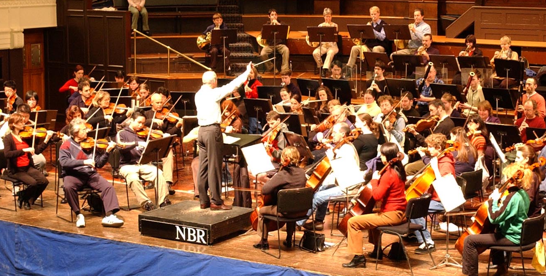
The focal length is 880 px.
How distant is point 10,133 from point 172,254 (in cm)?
262

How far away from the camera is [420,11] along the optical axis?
14556 mm

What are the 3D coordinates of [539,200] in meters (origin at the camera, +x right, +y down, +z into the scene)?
(2.48, 0.59, 8.17)

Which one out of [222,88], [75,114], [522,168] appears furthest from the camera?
[75,114]

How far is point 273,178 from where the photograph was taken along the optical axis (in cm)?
839

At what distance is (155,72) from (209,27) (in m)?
1.73

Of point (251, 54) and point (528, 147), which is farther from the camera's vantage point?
point (251, 54)

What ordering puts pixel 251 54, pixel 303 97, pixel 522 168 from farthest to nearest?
pixel 251 54 > pixel 303 97 > pixel 522 168

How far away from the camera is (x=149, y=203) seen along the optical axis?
32.7ft

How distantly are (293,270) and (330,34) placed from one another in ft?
22.5

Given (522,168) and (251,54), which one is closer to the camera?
(522,168)

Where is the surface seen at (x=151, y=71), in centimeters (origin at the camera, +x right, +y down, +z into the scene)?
(-227, -124, 1654)

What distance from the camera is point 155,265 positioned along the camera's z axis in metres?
8.63

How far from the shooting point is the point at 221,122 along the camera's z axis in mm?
10744

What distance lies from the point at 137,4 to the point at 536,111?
8590 mm

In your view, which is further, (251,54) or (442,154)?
(251,54)

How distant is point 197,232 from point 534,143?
3.72 meters

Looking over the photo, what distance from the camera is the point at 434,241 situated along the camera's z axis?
29.1ft

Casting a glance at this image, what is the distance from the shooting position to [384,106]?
1058 cm

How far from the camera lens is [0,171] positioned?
1153 centimetres

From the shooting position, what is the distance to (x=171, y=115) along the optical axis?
11.0m

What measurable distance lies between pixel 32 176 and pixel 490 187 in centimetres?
526

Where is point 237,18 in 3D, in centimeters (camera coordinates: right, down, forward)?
(-74, -246, 1812)
